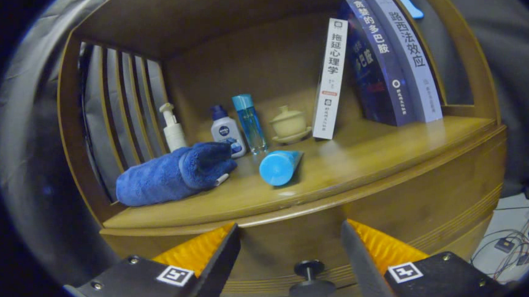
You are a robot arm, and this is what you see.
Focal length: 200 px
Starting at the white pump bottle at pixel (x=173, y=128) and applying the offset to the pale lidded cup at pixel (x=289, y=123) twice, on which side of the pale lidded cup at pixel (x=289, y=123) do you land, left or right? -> Right.
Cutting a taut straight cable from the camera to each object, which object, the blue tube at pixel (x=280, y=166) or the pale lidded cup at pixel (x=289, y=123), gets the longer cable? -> The pale lidded cup.
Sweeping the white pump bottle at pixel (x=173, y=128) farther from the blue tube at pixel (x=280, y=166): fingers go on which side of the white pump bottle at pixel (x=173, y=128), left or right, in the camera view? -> Right.
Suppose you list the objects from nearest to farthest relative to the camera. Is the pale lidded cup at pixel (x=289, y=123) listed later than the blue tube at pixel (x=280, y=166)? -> Yes.
